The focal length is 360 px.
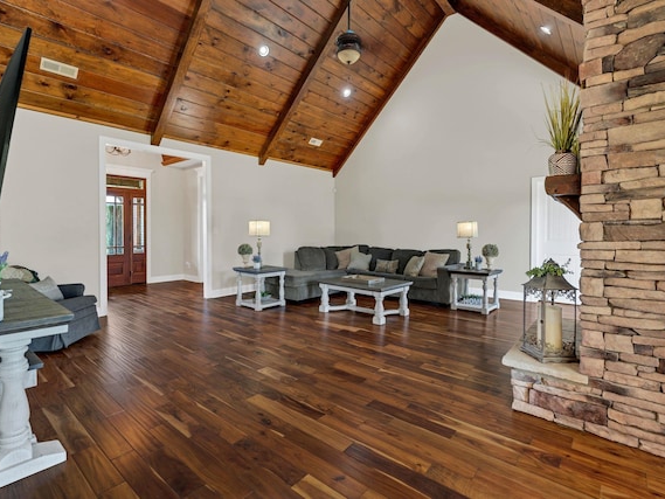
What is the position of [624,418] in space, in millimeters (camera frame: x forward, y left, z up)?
(1926, -1597, -925)

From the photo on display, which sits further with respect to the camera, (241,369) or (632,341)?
(241,369)

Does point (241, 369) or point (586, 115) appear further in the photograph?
point (241, 369)

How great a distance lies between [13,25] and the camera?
365 centimetres

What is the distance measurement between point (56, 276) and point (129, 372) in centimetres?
260

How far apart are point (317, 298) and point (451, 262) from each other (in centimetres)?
235

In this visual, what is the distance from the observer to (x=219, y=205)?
630 cm

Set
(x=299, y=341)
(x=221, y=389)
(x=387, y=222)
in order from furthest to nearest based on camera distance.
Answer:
1. (x=387, y=222)
2. (x=299, y=341)
3. (x=221, y=389)

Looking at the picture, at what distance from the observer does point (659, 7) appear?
1810mm

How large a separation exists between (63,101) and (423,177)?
566cm

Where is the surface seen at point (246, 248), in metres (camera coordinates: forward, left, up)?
(5.70, 1.37, 0.02)

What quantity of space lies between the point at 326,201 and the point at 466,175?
10.5ft

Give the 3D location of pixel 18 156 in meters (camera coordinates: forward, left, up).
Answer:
(4.31, 3.74, 1.12)

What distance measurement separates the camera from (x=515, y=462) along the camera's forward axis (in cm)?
179

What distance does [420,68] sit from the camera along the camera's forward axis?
6708 millimetres

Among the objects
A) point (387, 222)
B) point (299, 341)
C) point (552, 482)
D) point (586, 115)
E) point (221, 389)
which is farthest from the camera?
point (387, 222)

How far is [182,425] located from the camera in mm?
2147

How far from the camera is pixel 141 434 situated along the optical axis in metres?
2.06

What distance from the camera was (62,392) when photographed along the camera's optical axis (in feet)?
8.58

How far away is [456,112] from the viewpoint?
6.40 m

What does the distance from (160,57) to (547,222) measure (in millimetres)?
6025

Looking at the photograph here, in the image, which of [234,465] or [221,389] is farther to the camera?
[221,389]

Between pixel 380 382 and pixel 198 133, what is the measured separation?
4.91 metres
